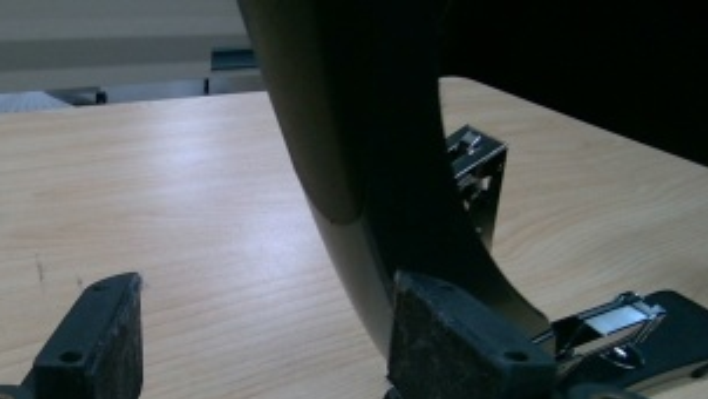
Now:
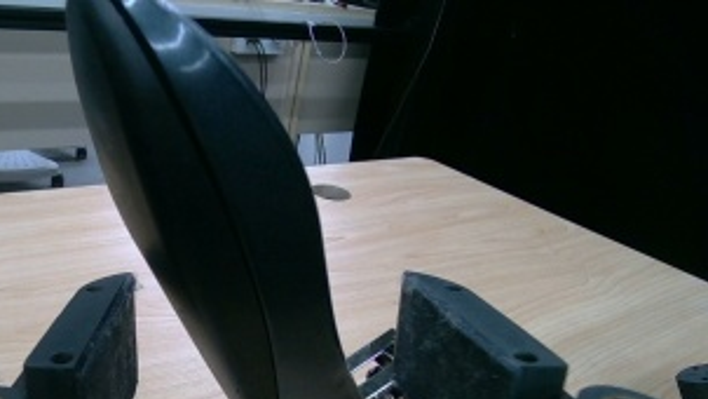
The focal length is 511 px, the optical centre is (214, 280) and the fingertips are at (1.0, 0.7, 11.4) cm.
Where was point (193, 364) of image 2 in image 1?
[233, 258]
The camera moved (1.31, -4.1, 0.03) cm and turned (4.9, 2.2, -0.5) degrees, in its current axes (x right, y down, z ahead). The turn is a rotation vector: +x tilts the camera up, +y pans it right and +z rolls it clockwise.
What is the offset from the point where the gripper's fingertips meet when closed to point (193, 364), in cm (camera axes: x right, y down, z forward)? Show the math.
Match in image 1: (233, 258)
Lens distortion: small
Corrected for the turn = (233, 258) rotated by (-4.9, -2.2, 0.5) degrees = (213, 302)
Parallax in y = 302 - 364 = -62 px
Pixels from centre = 302 - 280 = 22 px
Depth = (focal length * move down - pixels from centre * move ahead) / parallax = (511 * (-4.1) - 22 * 0.03) / (-62) = (-2095.1 - 0.66) / (-62) = -2095.76 / (-62) = 33.8 cm
Right of the camera = (x - centre x) * depth / focal length = (193 - 214) * 33.8 / 511 = -1.4 cm
Down from the camera = (y - centre y) * depth / focal length = (364 - 280) * 33.8 / 511 = 5.6 cm
Offset = (right, down, depth) - fingertips = (-1.4, 5.6, 33.8) - (1.0, 0.7, 11.4) = (-2.4, 4.9, 22.4) cm
If I closed now, would that point be between the fingertips? no
